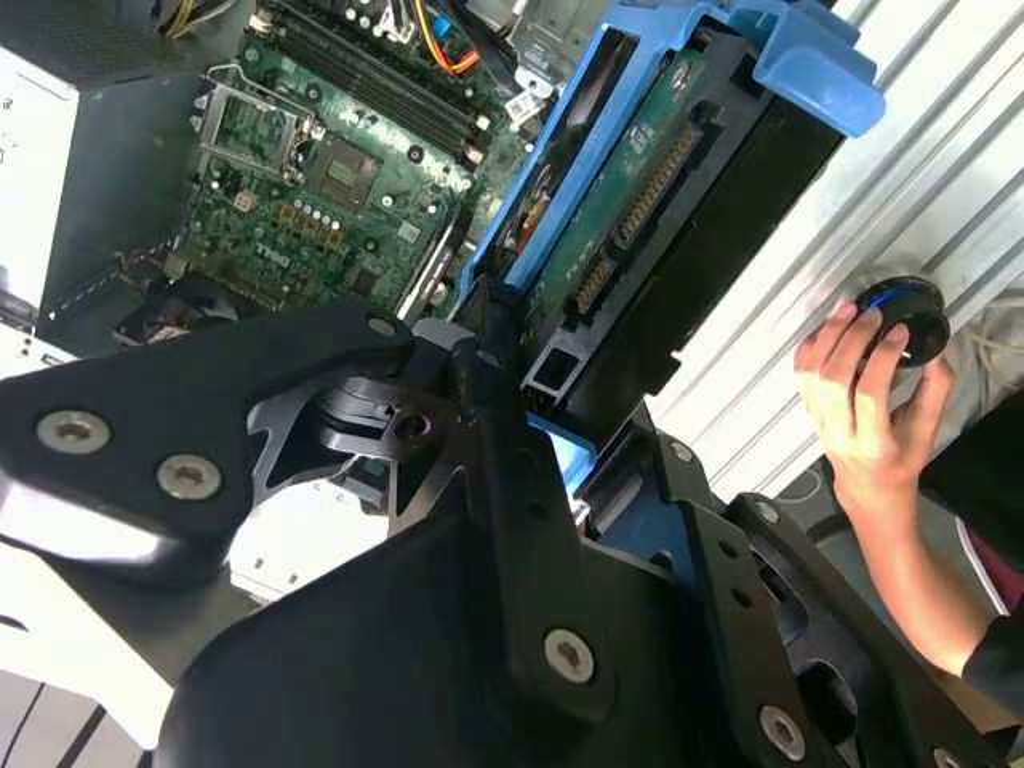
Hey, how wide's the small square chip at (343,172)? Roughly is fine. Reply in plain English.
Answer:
Probably around 4cm.
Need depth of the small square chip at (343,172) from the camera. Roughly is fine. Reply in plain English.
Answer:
43cm or so.
